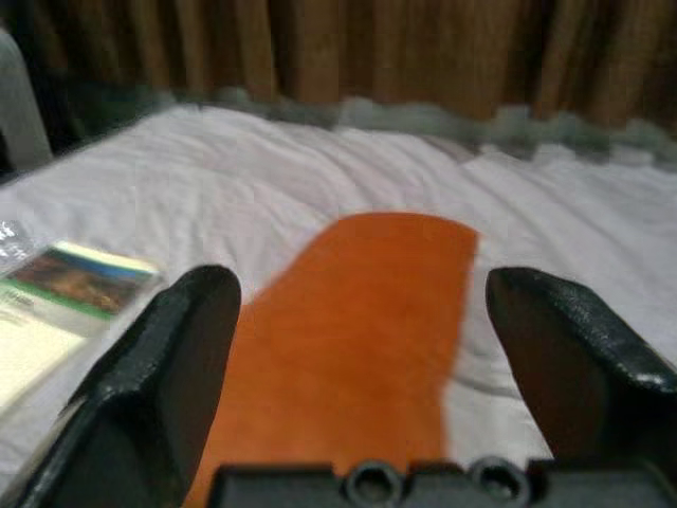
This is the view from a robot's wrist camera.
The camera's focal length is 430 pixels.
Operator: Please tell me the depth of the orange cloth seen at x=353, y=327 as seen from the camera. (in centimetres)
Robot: around 33.8cm
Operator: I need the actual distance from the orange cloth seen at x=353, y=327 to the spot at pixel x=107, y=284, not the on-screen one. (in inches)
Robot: around 16.3in
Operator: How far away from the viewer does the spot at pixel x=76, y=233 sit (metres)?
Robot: around 0.694m
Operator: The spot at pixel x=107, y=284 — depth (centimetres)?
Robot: around 58.8cm
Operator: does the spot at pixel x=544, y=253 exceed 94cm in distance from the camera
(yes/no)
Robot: no
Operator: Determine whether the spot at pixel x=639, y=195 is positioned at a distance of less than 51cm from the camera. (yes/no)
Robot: no
